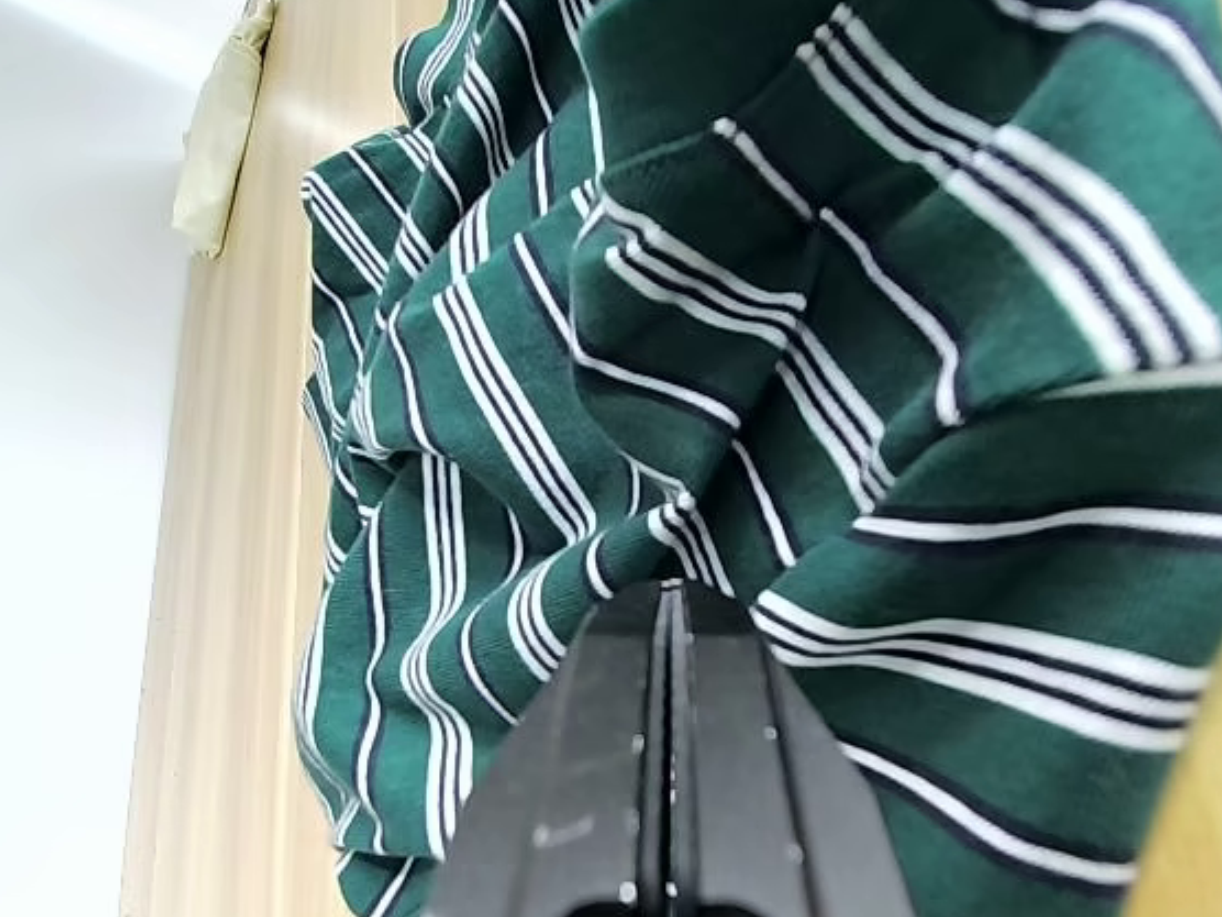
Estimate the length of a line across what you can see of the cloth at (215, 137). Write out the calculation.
Physical size ≈ 19.1 cm
Edges: (191, 248), (242, 21)
Size in pixels = √((242 - 191)² + (248 - 21)²) = 233 px
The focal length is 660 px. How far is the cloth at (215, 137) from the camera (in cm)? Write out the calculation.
Distance from the camera = focal length · physical size / size in pixels = 660 · 19.1 / 233 = 54.1 cm
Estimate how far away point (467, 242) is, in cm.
16.1
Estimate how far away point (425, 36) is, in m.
0.235
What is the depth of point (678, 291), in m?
0.099
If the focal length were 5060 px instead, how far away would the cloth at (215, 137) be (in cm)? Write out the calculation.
Distance from the camera = focal length · physical size / size in pixels = 5060 · 19.1 / 233 = 414.8 cm
